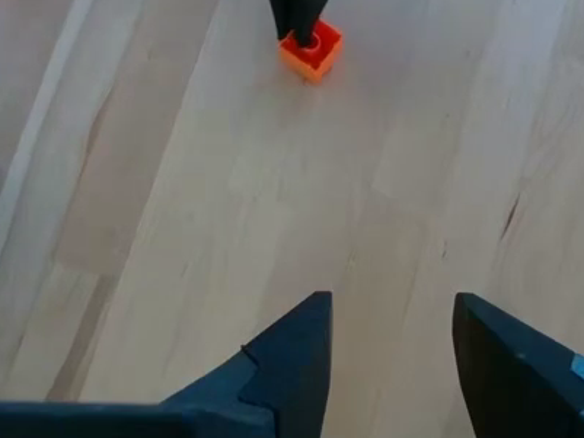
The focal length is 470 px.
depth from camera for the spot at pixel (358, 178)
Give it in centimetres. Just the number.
32.3
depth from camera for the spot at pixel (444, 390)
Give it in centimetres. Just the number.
30.5
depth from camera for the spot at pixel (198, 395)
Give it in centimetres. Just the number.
6.3
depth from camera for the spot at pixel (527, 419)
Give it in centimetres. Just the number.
6.7
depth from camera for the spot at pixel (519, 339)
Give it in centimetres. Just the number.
7.7
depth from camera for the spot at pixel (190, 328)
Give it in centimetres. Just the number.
32.1
